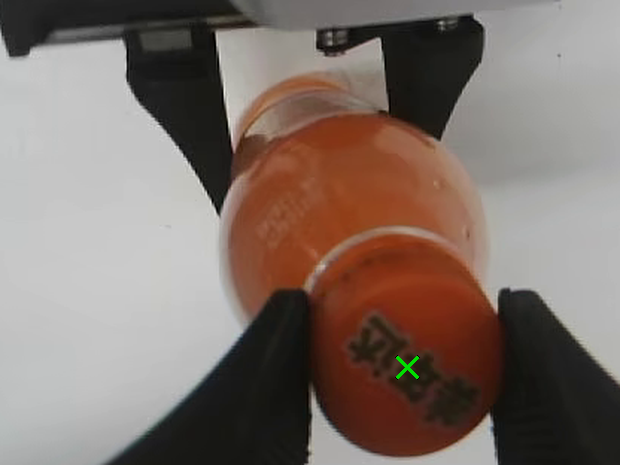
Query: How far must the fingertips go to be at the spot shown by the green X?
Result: ~0.6 in
